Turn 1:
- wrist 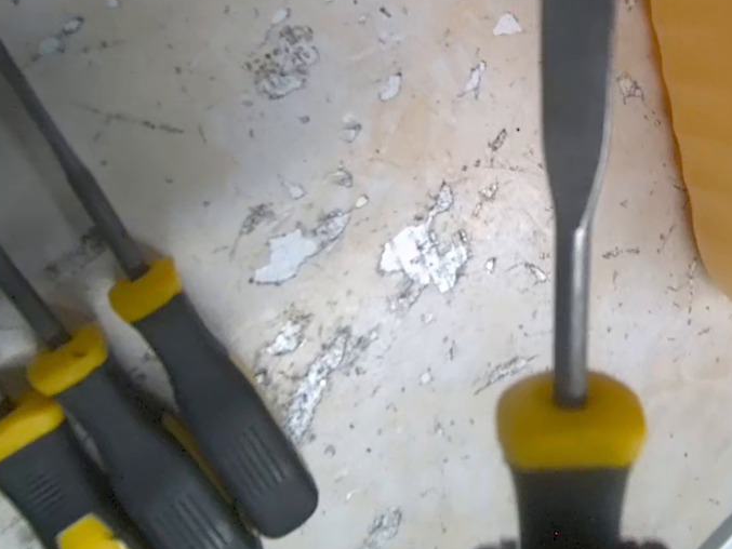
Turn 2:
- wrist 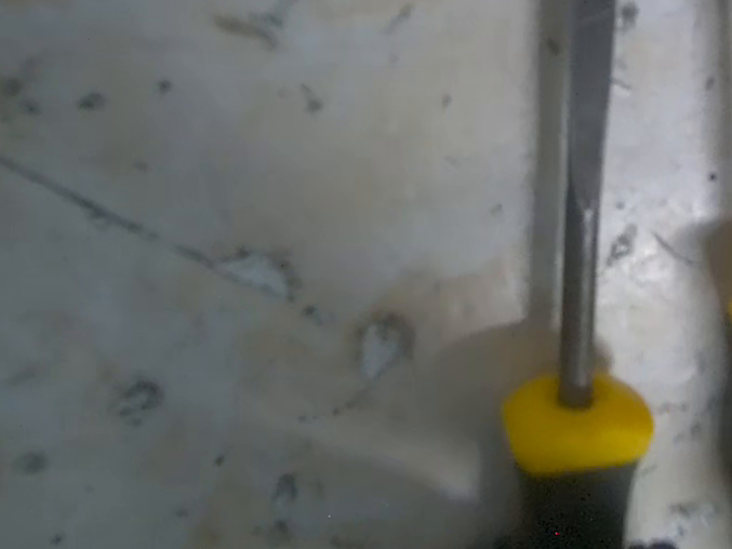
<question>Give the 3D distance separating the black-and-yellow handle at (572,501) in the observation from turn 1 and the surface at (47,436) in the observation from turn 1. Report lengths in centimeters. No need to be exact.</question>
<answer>About 11 centimetres.</answer>
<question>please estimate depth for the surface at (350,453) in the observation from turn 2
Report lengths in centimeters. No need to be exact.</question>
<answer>About 9 centimetres.</answer>
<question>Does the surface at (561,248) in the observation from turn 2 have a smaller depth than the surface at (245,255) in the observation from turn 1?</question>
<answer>Yes.</answer>
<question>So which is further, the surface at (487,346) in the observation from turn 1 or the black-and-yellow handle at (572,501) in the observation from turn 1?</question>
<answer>The surface at (487,346) in the observation from turn 1.</answer>
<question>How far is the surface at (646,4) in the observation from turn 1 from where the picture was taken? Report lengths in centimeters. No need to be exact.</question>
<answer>About 19 centimetres.</answer>
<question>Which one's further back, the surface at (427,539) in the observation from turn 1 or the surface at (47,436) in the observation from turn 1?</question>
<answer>The surface at (427,539) in the observation from turn 1.</answer>
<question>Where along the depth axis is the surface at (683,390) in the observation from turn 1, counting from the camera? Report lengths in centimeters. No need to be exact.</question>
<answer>About 23 centimetres.</answer>
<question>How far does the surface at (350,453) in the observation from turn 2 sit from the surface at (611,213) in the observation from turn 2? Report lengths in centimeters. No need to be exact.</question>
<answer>About 4 centimetres.</answer>
